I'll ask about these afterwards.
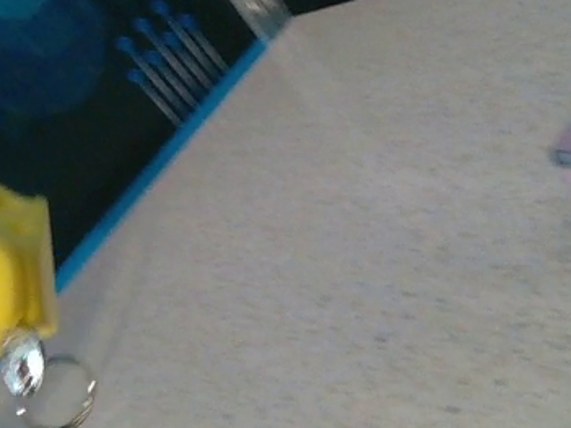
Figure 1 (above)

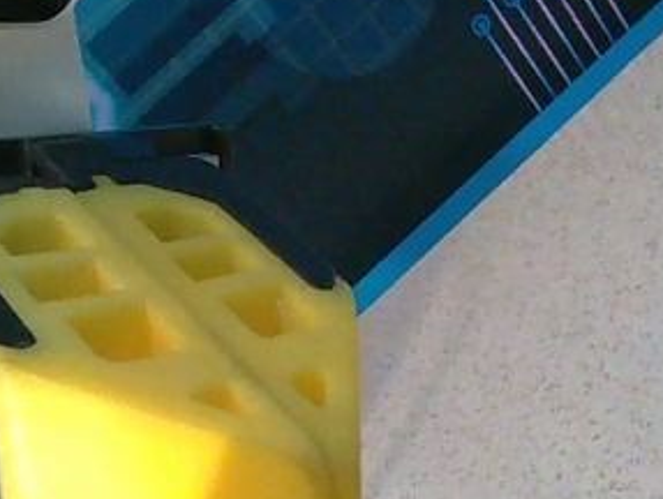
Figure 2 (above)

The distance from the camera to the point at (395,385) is 62.5 cm.
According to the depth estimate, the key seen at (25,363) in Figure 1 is 11.9 cm from the camera.
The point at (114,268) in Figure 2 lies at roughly 11.2 cm from the camera.
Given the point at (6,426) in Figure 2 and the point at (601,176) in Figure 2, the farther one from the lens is the point at (601,176) in Figure 2.
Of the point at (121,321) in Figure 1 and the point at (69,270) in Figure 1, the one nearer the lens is the point at (121,321) in Figure 1.
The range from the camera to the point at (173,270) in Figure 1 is 60.5 cm.
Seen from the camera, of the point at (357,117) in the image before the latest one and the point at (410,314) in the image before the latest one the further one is the point at (357,117) in the image before the latest one.
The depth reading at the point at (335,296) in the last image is 11.9 cm.
